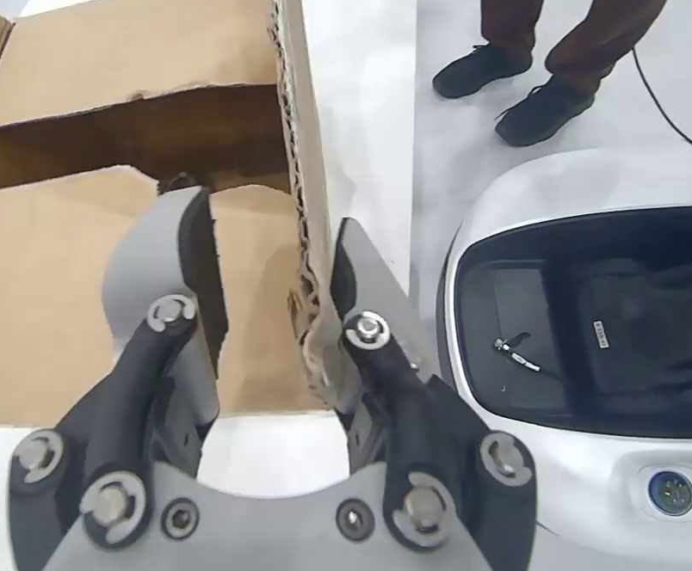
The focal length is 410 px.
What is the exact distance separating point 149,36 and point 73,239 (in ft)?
0.508

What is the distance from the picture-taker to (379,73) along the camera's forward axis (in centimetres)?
43.1

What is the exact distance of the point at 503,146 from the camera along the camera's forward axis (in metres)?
1.090

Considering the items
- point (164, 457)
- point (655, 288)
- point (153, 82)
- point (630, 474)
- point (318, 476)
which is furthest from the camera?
point (655, 288)

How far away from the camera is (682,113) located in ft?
3.551

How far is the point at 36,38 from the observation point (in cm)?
25.2

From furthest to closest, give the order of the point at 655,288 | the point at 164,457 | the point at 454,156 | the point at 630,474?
the point at 454,156, the point at 655,288, the point at 630,474, the point at 164,457

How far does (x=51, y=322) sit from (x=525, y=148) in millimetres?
1141

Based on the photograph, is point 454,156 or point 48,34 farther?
point 454,156

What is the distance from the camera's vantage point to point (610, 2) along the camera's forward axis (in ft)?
2.431

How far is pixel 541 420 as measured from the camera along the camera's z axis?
2.052 ft

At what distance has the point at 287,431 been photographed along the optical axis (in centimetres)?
32.8

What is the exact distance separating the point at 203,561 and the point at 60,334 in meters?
0.170

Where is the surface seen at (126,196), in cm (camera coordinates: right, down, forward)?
(-11.0, -4.4, 19.0)

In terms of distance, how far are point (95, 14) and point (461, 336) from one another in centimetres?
64.4

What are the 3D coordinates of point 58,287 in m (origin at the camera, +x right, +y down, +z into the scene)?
(-0.142, 0.003, 0.184)

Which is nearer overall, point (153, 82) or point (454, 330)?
point (153, 82)

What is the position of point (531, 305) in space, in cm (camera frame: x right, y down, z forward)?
(29.7, 3.0, 72.7)

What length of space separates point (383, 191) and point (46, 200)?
0.278 m

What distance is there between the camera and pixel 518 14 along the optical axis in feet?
3.084

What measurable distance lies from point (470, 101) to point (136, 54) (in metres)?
1.085

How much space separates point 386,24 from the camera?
452 mm

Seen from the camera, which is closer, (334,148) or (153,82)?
(153,82)
